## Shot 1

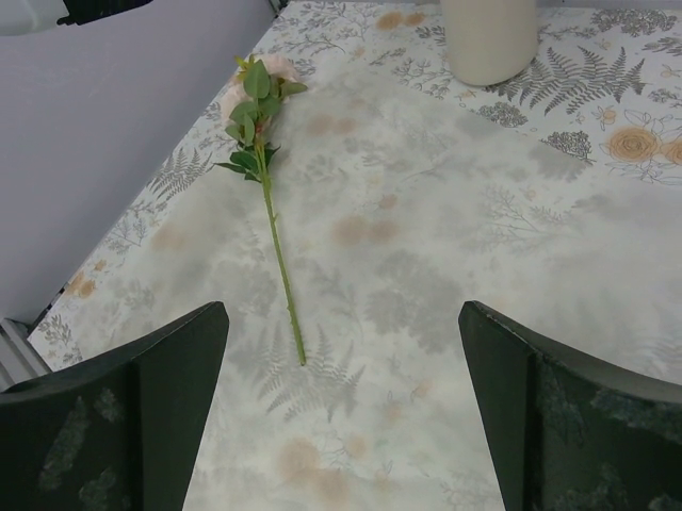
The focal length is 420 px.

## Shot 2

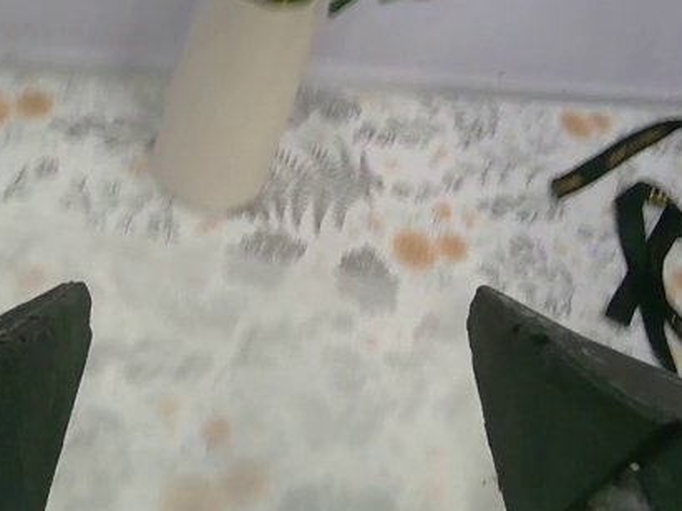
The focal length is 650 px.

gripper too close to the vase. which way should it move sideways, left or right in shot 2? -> Right.
